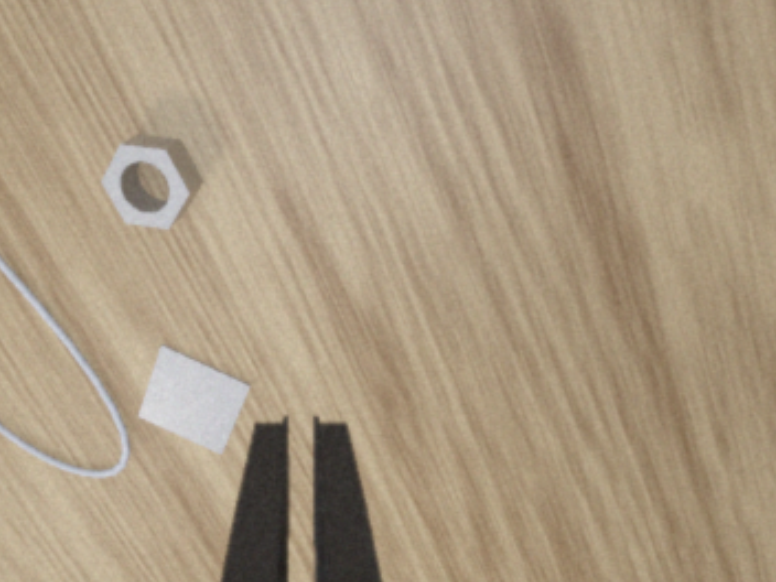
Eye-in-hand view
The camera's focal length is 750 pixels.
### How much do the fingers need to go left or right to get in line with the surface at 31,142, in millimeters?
left by 113 mm

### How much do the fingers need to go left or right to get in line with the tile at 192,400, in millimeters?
left by 53 mm

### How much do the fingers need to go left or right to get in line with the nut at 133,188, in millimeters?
left by 69 mm

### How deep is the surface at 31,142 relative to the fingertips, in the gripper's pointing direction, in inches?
8.8 in

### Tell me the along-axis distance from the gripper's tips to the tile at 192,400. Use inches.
7.7 in

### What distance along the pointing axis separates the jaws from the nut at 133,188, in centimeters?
20.3 cm

